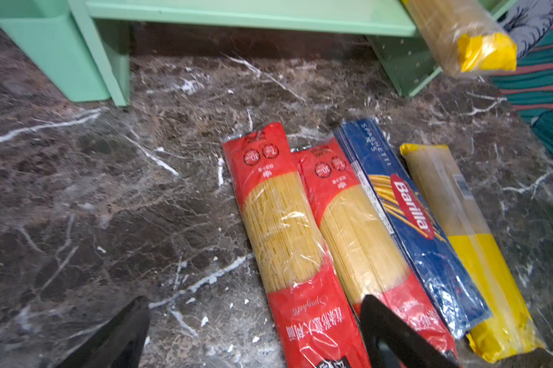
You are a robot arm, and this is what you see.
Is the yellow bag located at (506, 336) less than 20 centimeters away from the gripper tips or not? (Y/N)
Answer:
N
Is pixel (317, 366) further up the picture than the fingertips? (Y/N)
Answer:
N
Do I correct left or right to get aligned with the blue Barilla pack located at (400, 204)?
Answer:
right
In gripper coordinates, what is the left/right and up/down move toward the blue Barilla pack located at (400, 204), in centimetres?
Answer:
18.7 centimeters to the right, 5.4 centimeters down
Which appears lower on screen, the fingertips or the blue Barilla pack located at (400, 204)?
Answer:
the fingertips
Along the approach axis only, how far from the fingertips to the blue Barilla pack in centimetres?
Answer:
~16.5 centimeters
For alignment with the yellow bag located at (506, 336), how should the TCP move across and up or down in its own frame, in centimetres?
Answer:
28.8 centimeters to the right, 16.4 centimeters down
